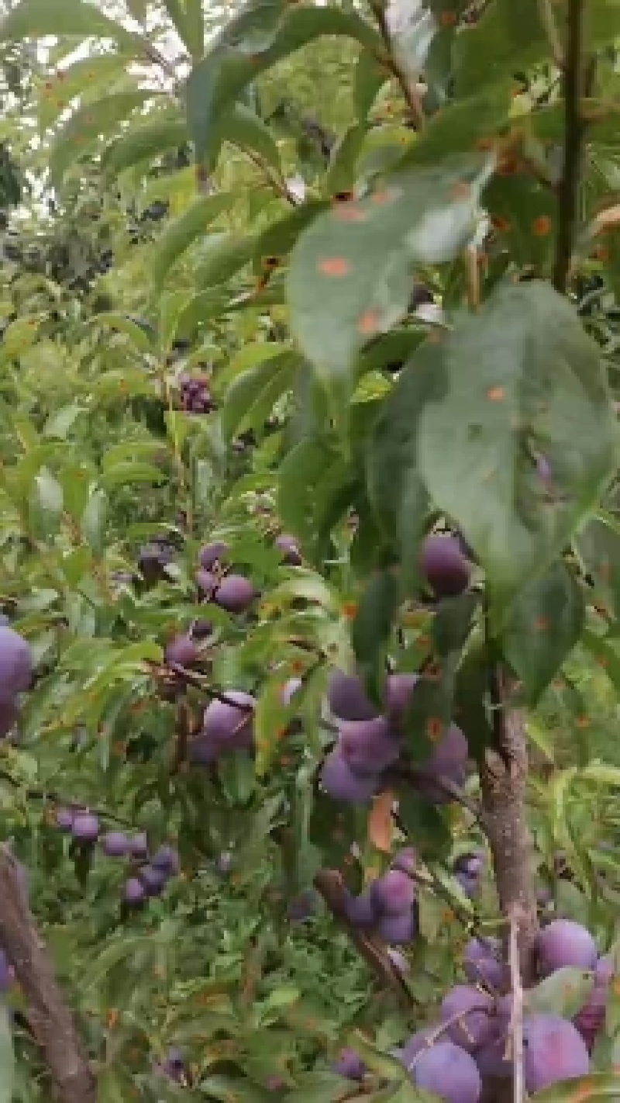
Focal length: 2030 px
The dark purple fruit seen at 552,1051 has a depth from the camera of 1.200 meters.
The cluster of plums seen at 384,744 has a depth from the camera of 1.338 meters.
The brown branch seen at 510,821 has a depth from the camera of 1.346 meters.
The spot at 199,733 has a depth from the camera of 1.677 meters.
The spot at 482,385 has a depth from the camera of 0.931 meters.
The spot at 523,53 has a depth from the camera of 1.051 meters.
